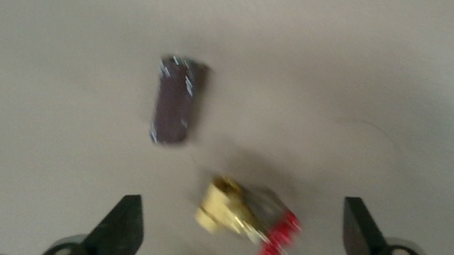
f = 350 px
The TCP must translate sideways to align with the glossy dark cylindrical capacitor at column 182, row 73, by 4.8 centimetres to the left.
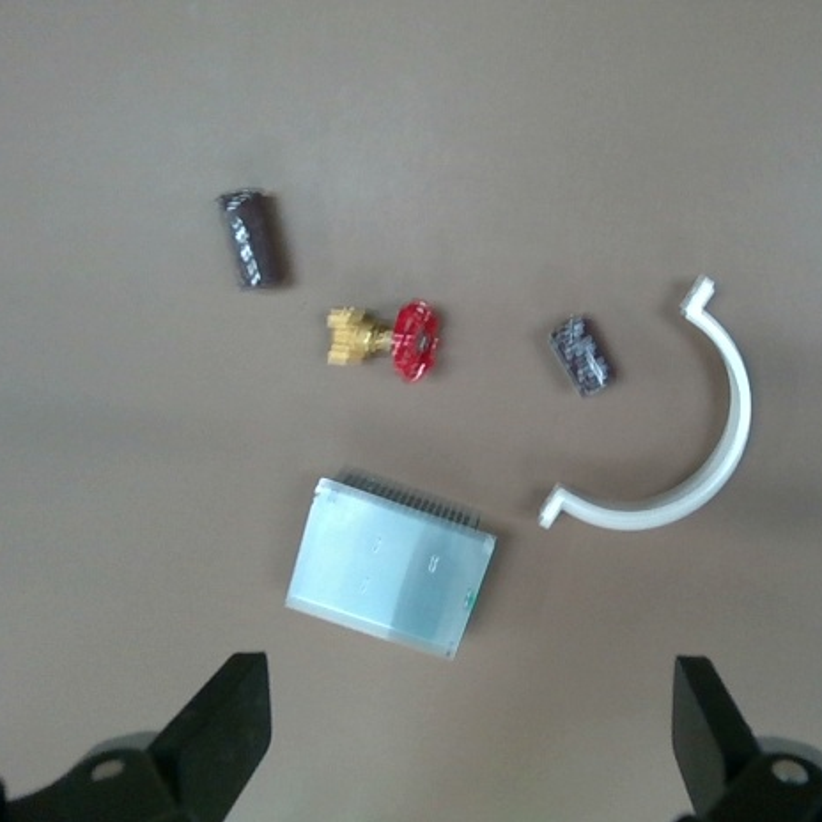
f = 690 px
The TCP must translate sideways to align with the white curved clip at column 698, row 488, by 14.0 centimetres to the right.
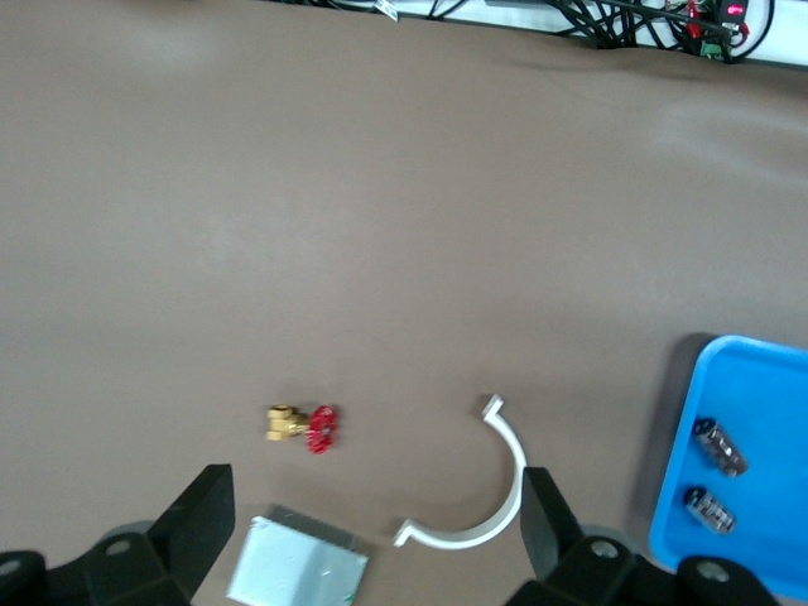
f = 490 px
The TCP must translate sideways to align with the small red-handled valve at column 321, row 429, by 8.2 centimetres to the left.
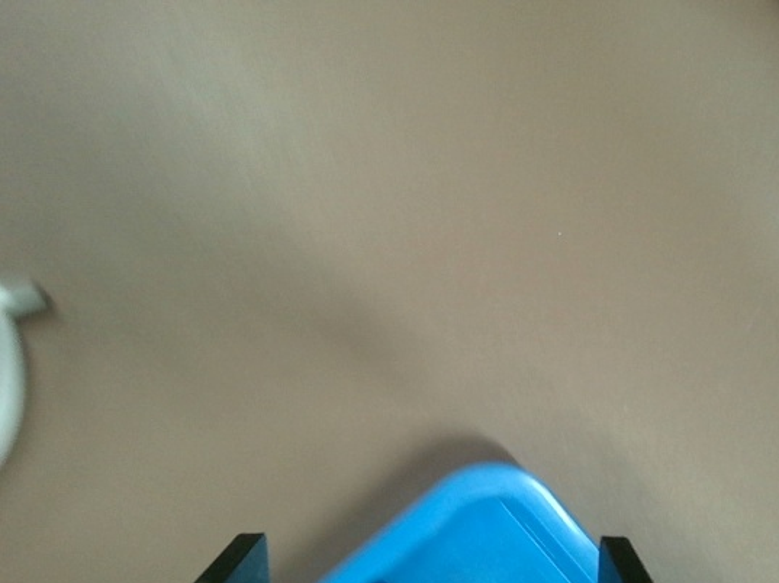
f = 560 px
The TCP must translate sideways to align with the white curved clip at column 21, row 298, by 19.3 centimetres to the left.
